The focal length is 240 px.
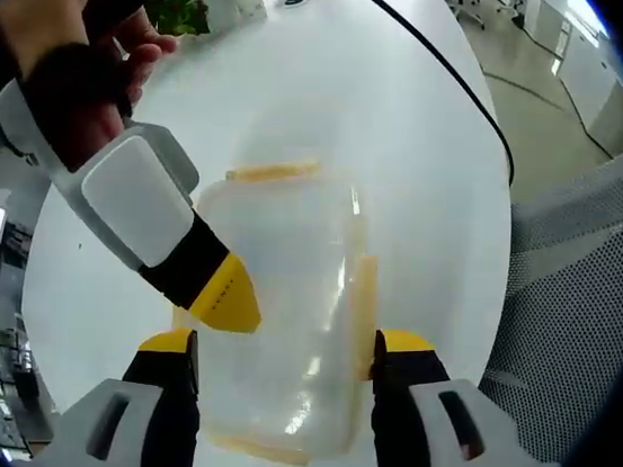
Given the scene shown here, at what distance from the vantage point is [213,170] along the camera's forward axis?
249 millimetres

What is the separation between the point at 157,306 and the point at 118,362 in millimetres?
127

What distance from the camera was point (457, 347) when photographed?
0.15 m

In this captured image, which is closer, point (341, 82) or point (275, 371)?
point (275, 371)

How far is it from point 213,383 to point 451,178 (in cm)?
28.9

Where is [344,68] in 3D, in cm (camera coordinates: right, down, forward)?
(4.7, -21.7, 25.8)

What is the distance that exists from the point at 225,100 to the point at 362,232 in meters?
0.27

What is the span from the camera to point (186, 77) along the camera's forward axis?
35.5cm

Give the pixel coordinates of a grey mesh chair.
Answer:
(584, 276)

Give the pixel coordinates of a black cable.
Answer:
(429,47)

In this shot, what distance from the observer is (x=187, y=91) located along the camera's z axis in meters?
0.33

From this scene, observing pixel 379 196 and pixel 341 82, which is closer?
pixel 379 196

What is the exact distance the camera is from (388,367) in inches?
2.81

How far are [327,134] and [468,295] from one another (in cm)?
20.0

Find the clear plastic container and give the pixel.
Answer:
[279,276]

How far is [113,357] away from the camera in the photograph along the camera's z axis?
0.679ft

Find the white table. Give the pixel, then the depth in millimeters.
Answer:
(392, 107), 223 millimeters

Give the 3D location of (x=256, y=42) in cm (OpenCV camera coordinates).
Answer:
(-9.9, -36.2, 33.6)

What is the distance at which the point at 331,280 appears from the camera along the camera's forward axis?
0.603ft

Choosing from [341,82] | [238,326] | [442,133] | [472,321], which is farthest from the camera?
[341,82]

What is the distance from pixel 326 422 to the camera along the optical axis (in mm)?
151
